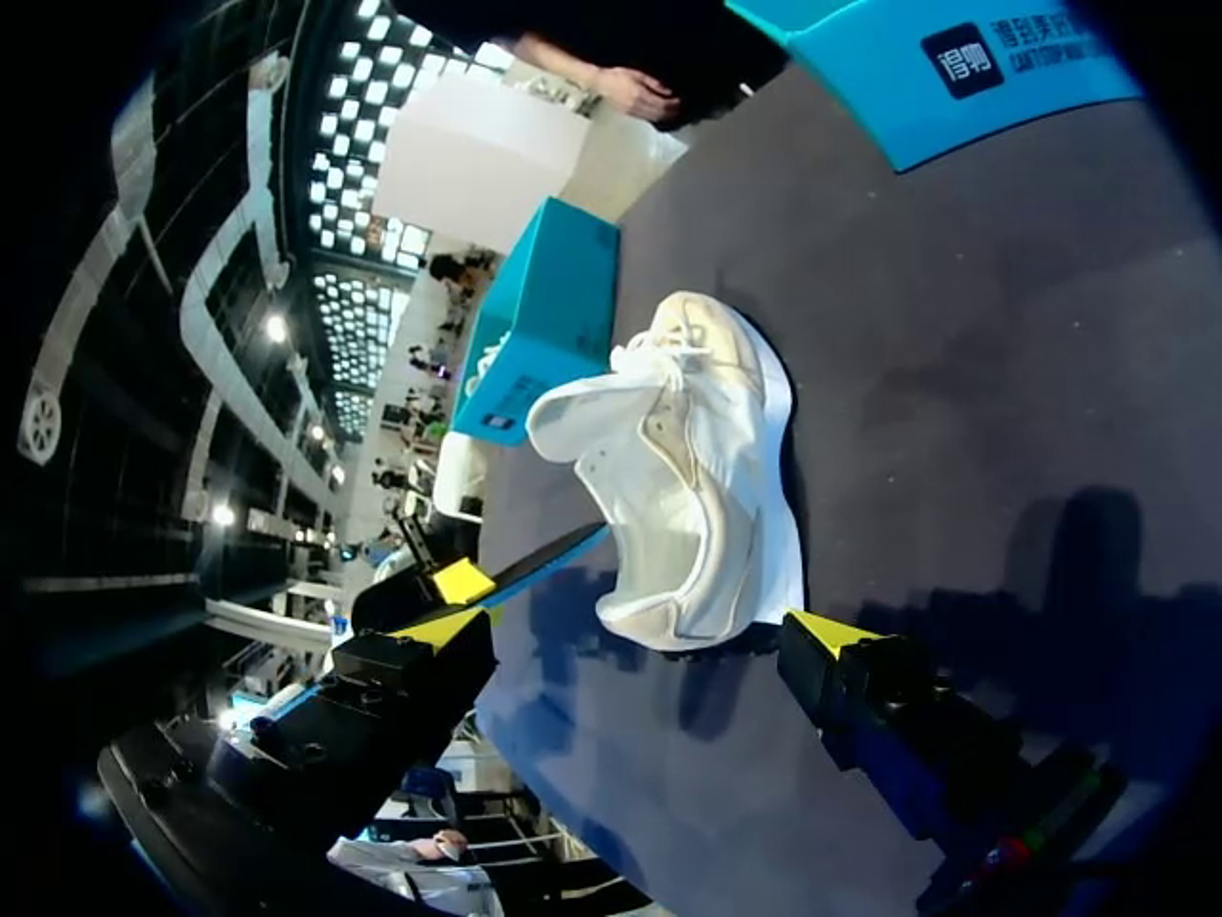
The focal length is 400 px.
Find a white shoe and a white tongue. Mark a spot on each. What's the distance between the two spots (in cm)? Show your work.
White shoe: pixel (673, 438), depth ≈ 21.7 cm
White tongue: pixel (583, 411), depth ≈ 21.6 cm
Difference across the image ≈ 5.1 cm
Depth difference = 21.7 − 21.6 = 0.1 cm
Total distance = √(difference across the image² + depth difference²) = √(5.1² + 0.1²) = 5.1 cm
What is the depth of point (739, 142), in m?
0.371
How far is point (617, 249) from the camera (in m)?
0.584
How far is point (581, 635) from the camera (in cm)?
44.9
